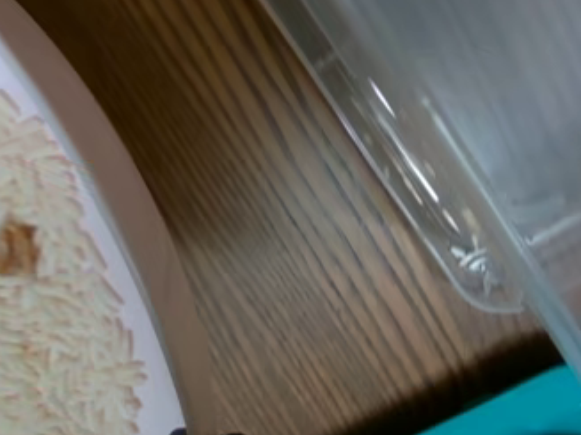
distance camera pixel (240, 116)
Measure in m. 0.209
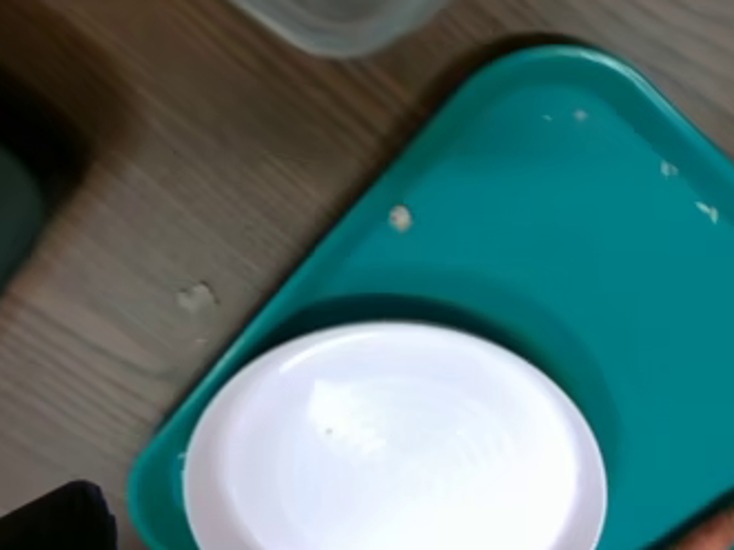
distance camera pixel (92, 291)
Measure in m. 0.319
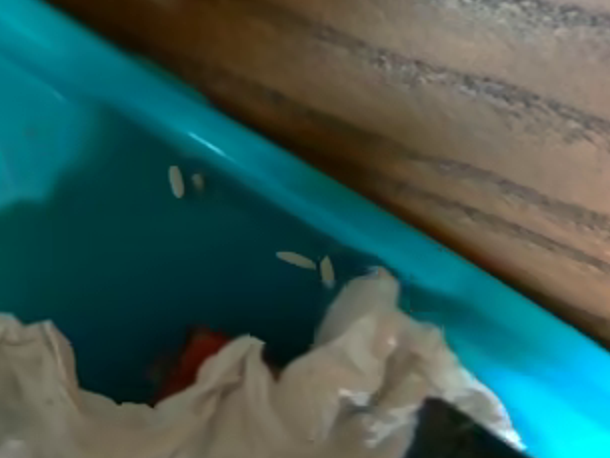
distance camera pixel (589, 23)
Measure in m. 0.098
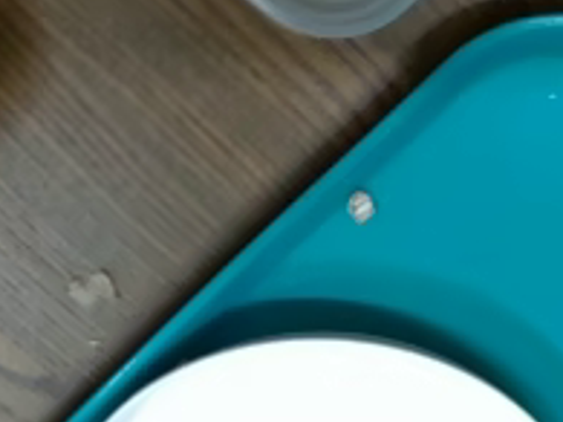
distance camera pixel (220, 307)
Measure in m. 0.313
